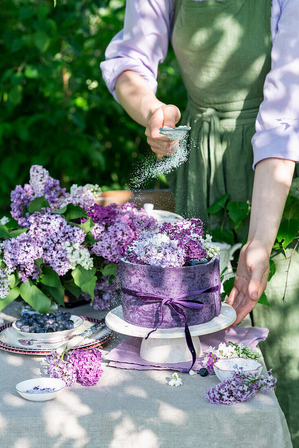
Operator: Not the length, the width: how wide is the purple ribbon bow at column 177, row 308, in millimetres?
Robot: About 214 mm.
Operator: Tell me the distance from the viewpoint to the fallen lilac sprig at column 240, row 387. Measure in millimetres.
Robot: 1357 mm, roughly.
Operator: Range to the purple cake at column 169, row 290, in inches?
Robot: Looks like 58.9 in.
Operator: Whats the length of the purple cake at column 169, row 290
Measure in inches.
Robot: It comes to about 8.5 in.
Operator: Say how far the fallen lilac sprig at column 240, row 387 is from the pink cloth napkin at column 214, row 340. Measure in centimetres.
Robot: It comes to 28.5 cm.
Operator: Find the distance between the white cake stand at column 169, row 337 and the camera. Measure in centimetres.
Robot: 146.6 cm, roughly.
